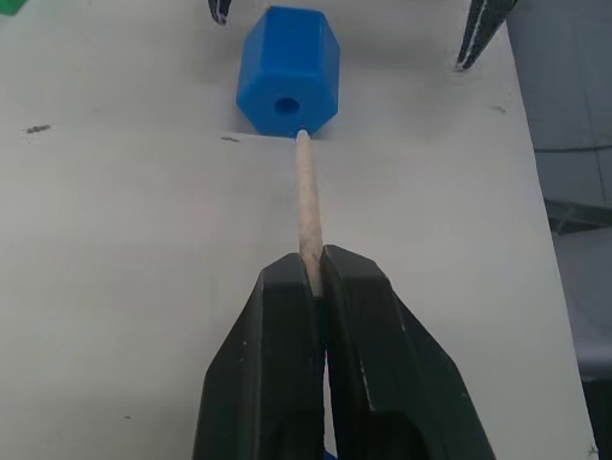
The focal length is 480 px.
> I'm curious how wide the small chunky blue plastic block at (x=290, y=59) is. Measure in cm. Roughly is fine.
My estimate is 3 centimetres.
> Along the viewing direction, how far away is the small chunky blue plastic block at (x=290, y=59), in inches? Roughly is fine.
The camera is 6 inches from the small chunky blue plastic block at (x=290, y=59).
